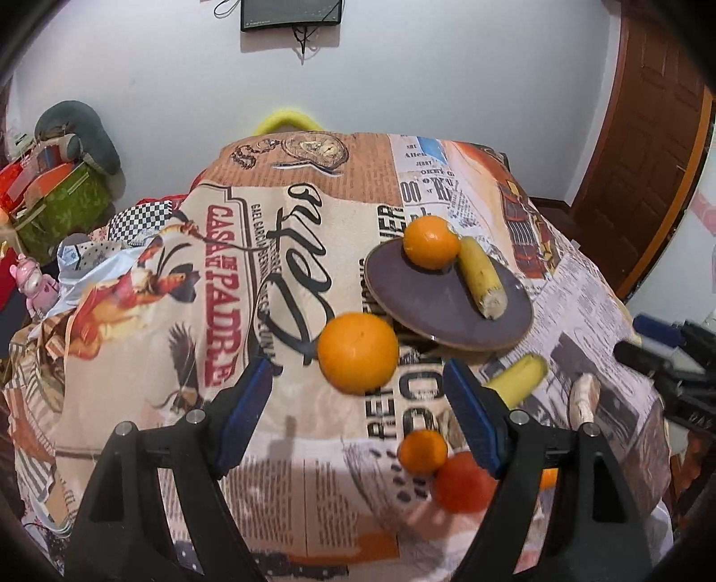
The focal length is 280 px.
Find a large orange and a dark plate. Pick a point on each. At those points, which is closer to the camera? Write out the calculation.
Large orange: at (356, 344), depth ≈ 19.6 cm
Dark plate: at (433, 304), depth ≈ 27.2 cm
Depths: 19.6 < 27.2
Answer: large orange
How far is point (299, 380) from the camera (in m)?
0.21
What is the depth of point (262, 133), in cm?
101.5
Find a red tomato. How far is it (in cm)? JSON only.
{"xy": [463, 488], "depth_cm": 13.1}
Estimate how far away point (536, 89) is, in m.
1.03
